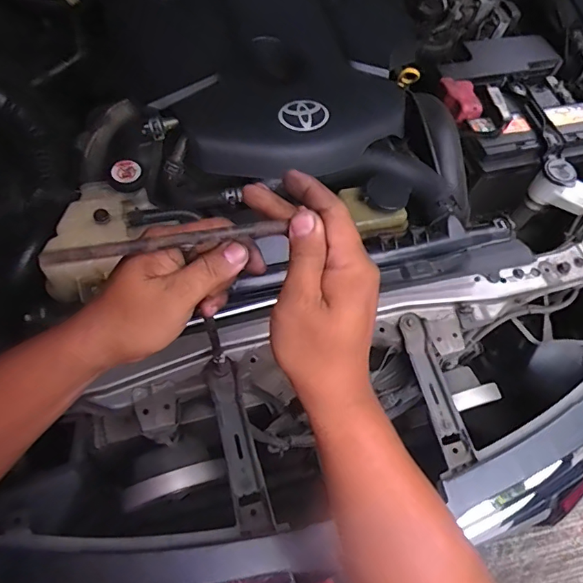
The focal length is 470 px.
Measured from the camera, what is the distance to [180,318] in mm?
321

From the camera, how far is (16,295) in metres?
0.702

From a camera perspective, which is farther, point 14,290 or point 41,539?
point 14,290

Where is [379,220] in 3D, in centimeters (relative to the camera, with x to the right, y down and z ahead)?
(13.1, -10.6, 70.2)

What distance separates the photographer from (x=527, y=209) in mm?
827

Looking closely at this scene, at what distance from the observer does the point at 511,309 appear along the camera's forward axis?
0.691 m

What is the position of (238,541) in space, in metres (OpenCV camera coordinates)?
(-0.059, 0.277, 0.520)

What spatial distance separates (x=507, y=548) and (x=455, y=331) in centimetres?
120.6

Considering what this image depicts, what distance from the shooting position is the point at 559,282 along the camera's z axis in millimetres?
694

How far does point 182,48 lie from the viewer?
115.6 cm

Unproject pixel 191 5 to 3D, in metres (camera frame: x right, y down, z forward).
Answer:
(-0.228, -0.653, 1.075)

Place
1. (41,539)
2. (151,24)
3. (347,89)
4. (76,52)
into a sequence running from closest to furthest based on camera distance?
1. (41,539)
2. (347,89)
3. (151,24)
4. (76,52)

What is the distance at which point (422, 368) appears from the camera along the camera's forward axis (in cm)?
63.2

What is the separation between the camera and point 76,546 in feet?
1.633

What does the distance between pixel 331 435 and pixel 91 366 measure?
17.6 cm

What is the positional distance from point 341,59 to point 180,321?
596mm

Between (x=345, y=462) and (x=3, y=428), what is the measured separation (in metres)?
0.245

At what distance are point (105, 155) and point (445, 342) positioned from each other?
571 millimetres

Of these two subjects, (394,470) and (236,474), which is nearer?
(394,470)

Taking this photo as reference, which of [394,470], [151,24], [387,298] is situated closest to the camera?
[394,470]

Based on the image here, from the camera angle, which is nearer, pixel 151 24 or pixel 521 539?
pixel 151 24

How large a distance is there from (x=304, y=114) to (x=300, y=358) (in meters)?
0.500

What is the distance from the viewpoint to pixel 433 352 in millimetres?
638
